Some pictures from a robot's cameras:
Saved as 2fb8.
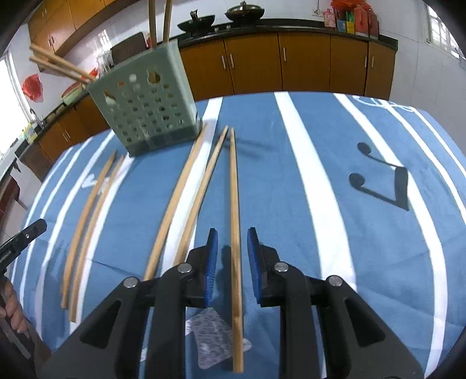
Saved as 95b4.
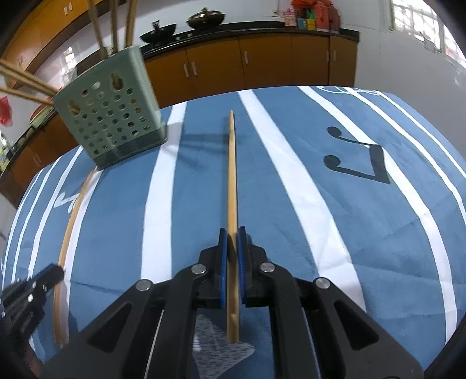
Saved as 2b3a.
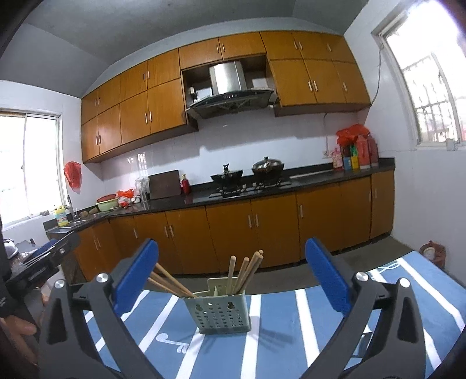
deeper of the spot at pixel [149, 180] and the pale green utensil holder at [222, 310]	spot at pixel [149, 180]
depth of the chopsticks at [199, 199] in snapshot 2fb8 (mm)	173
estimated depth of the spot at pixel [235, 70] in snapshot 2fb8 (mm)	1081
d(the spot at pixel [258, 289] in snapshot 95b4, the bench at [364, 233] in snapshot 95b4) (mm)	107
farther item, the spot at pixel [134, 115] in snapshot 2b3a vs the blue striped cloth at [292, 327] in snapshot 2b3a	spot at pixel [134, 115] in snapshot 2b3a
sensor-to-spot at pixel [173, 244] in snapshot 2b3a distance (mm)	1545
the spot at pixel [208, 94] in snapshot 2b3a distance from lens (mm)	1851
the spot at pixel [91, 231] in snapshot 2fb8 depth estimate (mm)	173
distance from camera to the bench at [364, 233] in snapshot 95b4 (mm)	112
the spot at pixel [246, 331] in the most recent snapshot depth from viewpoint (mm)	331
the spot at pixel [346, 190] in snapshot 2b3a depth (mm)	1343
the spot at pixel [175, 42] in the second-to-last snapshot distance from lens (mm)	909
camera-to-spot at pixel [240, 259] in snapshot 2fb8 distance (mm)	130
